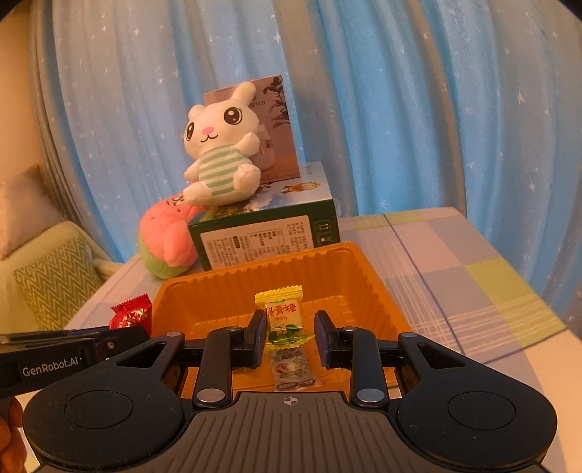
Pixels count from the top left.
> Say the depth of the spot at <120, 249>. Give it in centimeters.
120 centimeters
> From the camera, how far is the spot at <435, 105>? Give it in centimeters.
45 centimeters
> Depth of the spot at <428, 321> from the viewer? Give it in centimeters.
29 centimeters
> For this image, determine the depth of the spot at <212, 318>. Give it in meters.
0.37 meters
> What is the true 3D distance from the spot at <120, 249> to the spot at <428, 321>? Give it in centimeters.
138 centimeters
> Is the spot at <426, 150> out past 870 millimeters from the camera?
No
